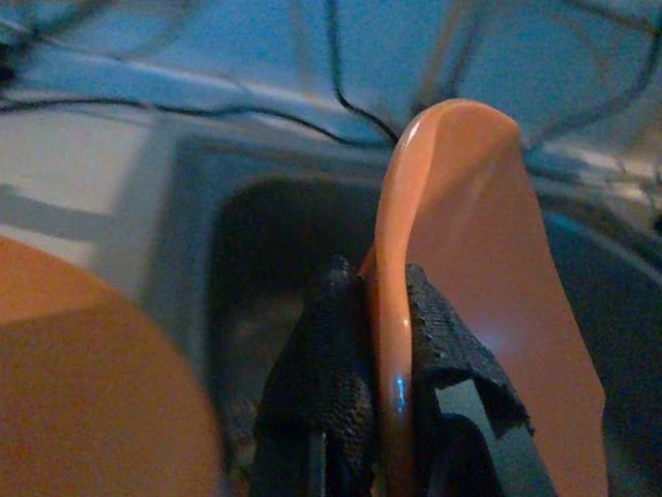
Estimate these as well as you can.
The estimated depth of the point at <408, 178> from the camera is 85 millimeters.
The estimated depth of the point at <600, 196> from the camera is 539 millimeters.
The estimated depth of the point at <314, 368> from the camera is 63 millimeters.
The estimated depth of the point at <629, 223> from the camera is 511 millimeters.
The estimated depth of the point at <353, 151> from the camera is 443 millimeters.
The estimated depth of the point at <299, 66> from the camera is 439 millimeters.
